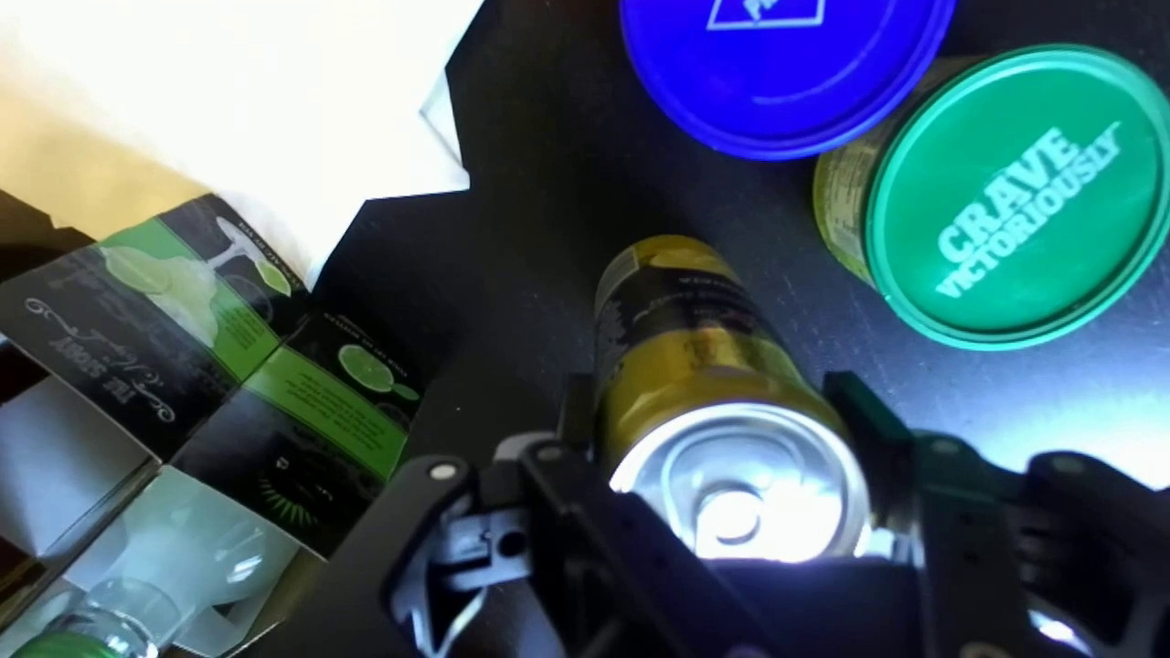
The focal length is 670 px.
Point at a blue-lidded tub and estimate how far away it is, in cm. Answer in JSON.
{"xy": [795, 73], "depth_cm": 18.3}
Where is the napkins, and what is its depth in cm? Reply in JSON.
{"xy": [273, 101], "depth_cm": 23.9}
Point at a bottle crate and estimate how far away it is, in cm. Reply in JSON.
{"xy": [320, 393], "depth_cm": 23.0}
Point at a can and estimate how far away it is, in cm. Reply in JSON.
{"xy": [695, 356], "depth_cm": 14.8}
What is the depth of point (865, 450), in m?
0.141
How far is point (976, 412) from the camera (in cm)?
29.0
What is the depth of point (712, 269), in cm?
21.8
